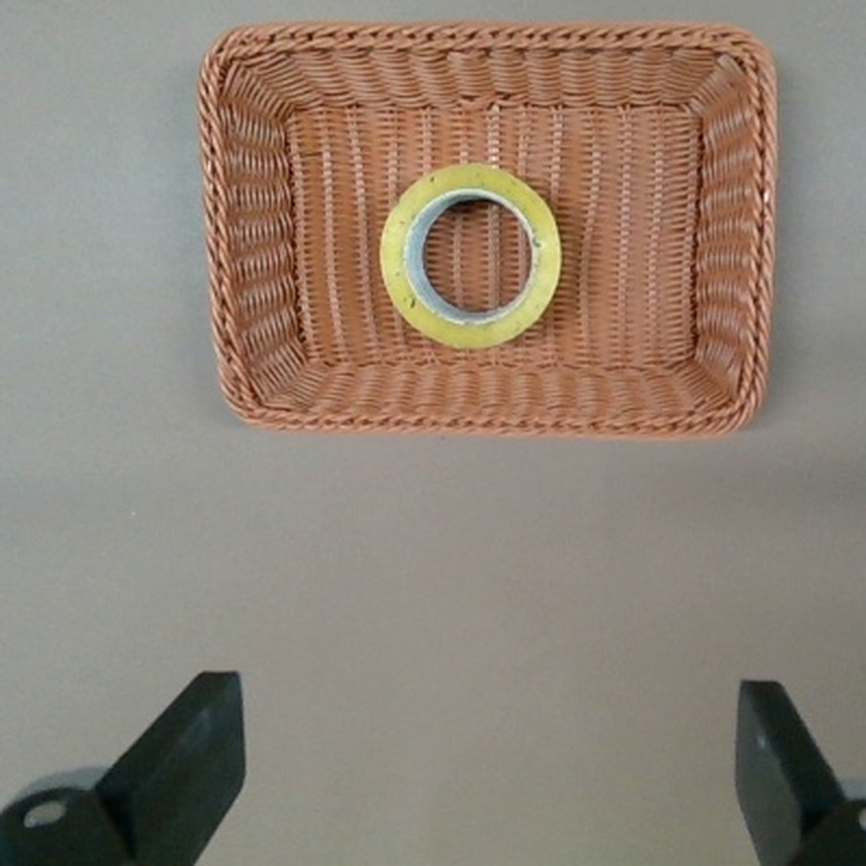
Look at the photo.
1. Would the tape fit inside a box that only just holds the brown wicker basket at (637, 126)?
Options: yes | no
yes
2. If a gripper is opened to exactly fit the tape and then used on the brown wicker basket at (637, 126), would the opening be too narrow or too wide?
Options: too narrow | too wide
too narrow
